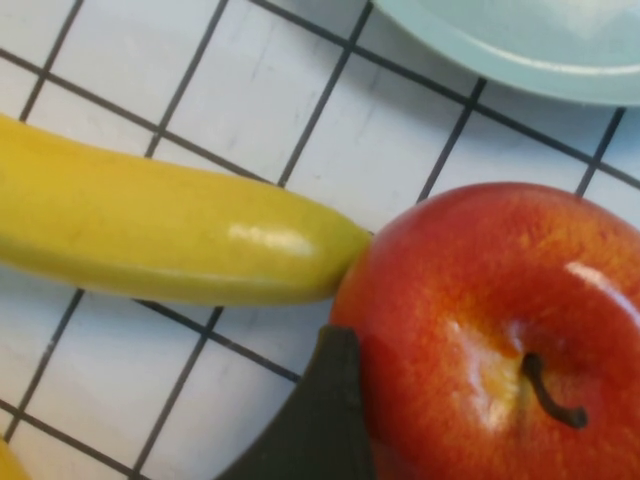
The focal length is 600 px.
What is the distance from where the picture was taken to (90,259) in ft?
0.49

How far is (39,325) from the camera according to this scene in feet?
0.65

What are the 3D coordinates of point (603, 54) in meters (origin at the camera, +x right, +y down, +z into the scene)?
(0.084, -0.057, 0.177)

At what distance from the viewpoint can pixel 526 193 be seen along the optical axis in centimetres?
11.0

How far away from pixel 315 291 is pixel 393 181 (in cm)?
5.2

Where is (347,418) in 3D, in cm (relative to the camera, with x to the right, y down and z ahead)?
(0.4, 2.2, 7.7)

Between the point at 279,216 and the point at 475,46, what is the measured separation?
3.14 inches

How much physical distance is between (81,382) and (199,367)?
40mm

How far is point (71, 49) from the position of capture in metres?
0.20

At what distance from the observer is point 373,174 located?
0.19m

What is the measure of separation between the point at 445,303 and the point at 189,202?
7.4 cm

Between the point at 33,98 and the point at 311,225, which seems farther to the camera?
the point at 33,98

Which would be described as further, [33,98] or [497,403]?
[33,98]

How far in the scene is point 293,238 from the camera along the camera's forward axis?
150mm

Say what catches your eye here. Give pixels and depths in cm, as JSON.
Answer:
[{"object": "banana", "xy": [151, 241], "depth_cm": 15.0}, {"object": "apple", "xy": [480, 331], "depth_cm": 10.2}]

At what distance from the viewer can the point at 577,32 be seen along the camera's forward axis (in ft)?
0.58

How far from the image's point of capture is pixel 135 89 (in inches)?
7.69

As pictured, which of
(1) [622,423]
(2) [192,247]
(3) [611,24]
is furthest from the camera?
(3) [611,24]
